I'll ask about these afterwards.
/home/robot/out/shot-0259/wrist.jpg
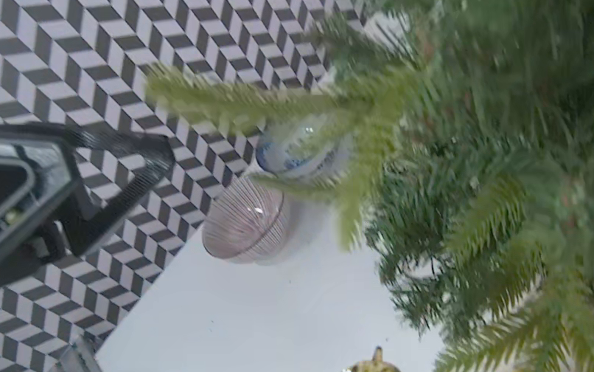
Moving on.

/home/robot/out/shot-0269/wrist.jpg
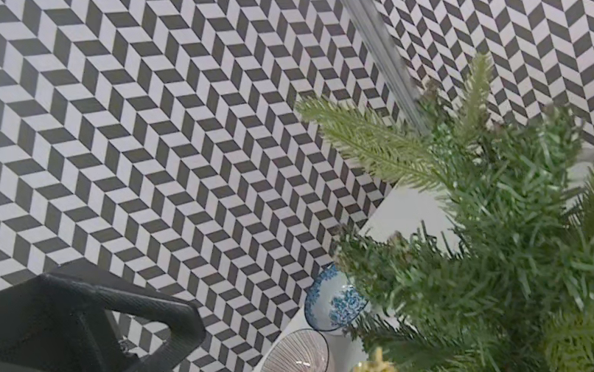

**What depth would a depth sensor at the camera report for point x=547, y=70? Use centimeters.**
61.3 centimetres

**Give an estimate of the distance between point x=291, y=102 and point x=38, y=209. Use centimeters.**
37.3 centimetres

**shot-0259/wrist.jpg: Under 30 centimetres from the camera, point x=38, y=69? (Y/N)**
N

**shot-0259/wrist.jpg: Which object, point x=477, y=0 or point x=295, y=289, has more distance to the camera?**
point x=295, y=289

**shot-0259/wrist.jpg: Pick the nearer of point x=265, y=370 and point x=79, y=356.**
point x=265, y=370

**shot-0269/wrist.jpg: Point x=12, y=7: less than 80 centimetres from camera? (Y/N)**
Y

